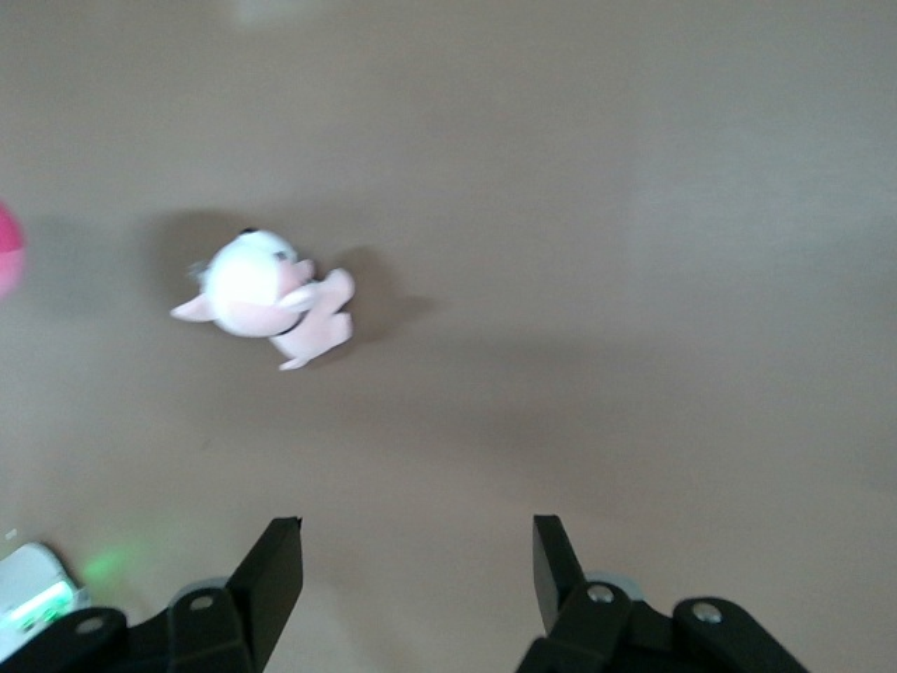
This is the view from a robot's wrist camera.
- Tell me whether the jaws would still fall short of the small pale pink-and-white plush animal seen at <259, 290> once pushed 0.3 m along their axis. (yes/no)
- yes
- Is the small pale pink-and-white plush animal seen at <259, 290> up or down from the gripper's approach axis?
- It's up in the gripper's frame.
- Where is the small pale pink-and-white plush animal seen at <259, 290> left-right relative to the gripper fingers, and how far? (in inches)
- Probably 7.1 in left.
